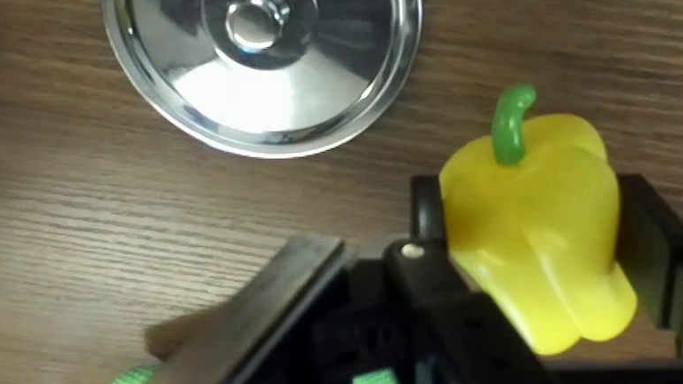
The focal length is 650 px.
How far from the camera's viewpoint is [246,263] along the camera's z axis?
25.3 centimetres

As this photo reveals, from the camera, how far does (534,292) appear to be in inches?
5.74

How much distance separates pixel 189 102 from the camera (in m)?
0.219

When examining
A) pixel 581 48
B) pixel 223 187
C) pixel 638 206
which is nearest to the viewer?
pixel 638 206

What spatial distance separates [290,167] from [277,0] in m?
0.059

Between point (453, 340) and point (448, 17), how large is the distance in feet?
0.430

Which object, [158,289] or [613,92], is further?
[158,289]

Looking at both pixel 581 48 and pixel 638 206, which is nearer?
pixel 638 206

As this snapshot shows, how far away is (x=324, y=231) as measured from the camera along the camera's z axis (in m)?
0.242

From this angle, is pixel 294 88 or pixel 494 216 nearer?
pixel 494 216

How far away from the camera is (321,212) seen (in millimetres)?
238

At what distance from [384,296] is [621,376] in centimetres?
4.5

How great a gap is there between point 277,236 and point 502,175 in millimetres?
114

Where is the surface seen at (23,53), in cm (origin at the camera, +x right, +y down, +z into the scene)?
(-10.2, -4.5, 22.4)

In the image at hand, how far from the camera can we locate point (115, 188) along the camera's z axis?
0.245 metres

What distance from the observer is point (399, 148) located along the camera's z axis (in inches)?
8.73

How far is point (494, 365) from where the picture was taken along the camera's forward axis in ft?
0.277

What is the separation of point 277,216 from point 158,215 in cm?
4.3

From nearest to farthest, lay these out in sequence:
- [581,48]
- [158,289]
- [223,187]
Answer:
1. [581,48]
2. [223,187]
3. [158,289]

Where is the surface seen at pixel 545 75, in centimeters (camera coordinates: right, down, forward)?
(6.5, -3.7, 20.1)

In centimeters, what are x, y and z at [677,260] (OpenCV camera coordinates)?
(6.7, 1.4, 12.4)

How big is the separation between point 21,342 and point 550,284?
22.7 cm

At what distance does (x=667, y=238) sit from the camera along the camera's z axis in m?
0.126
